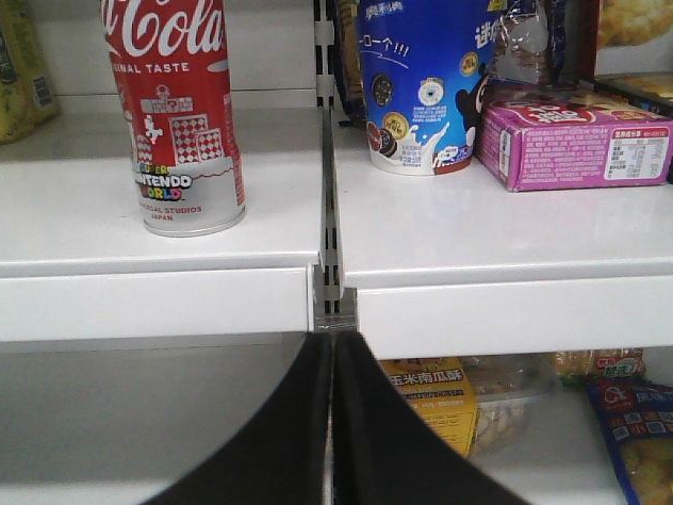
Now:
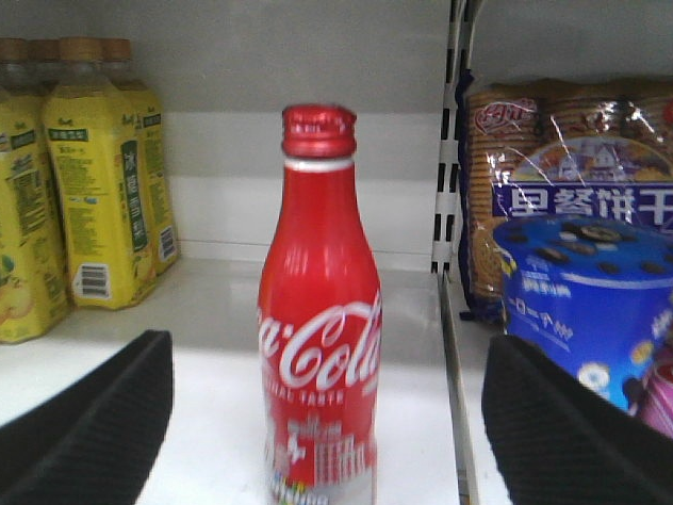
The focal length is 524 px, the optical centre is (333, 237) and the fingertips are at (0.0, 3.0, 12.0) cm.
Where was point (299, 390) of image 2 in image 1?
[144, 62]
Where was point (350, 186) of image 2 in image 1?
out of view
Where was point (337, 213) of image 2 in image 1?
out of view
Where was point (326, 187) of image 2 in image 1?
out of view
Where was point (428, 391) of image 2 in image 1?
[304, 161]
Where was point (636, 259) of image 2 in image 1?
out of view
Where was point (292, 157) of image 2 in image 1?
out of view
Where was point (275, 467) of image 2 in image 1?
[139, 161]
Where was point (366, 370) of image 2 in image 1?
[209, 43]
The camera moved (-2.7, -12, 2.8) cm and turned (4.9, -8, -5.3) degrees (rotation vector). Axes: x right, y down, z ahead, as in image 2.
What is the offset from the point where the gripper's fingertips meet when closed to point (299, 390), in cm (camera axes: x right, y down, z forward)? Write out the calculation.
Same point in image 1: (144, 62)
Lens distortion: small
With the camera's turn undone = (144, 62) rotated by (-4.9, 8, 5.3) degrees = (240, 104)
Parallax in y = 104 - 390 = -286 px
Pixels from centre = 104 - 237 = -133 px
Depth = (focal length * move down - pixels from centre * move ahead) / parallax = (524 * (-12) - (-133) * 2.8) / (-286) = (-6288 - (-372.4)) / (-286) = -5915.6 / (-286) = 20.7 cm
Right of the camera = (x - centre x) * depth / focal length = (299 - 333) * 20.7 / 524 = -1.3 cm
Down from the camera = (y - centre y) * depth / focal length = (390 - 237) * 20.7 / 524 = 6.0 cm
Offset = (right, down, depth) - fingertips = (-1.3, 6.0, 20.7) - (0.0, 3.0, 12.0) = (-1.3, 3.0, 8.7) cm
Between the fingers? no
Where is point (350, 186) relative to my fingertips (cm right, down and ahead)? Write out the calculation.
Same point in image 1: out of view, so can't triangulate
Depth by eye ~ 20.1 cm
Right of the camera = (x - centre x) * depth / focal length = (350 - 333) * 20.1 / 524 = 0.7 cm
Down from the camera = (y - centre y) * depth / focal length = (186 - 237) * 20.1 / 524 = -2.0 cm
Offset = (right, down, depth) - fingertips = (0.7, -2.0, 20.1) - (0.0, 3.0, 12.0) = (0.7, -5.0, 8.1) cm
Between the fingers? no
